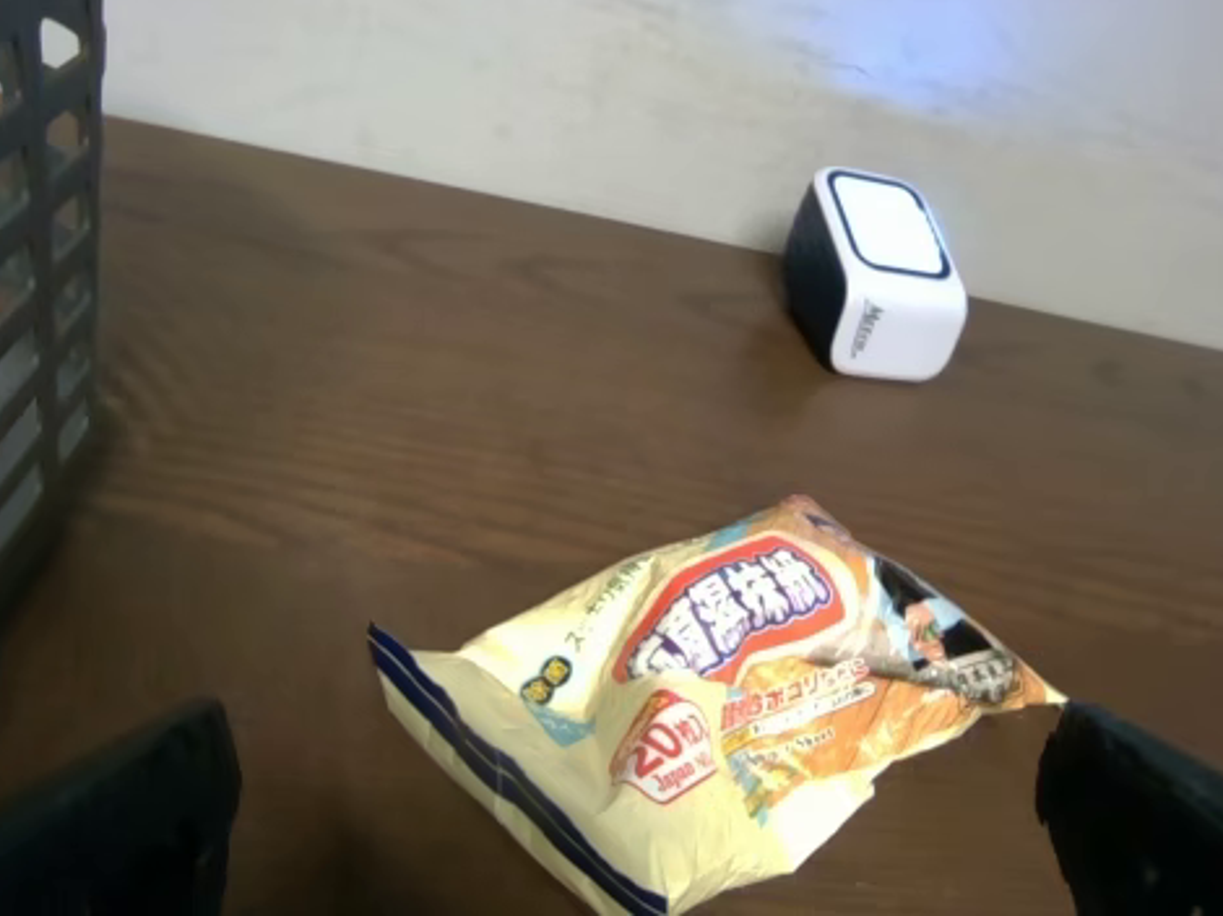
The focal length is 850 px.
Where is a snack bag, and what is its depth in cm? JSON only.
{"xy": [659, 781], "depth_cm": 22.4}
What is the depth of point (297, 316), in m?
0.41
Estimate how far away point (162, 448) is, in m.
0.32
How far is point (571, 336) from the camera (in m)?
0.47
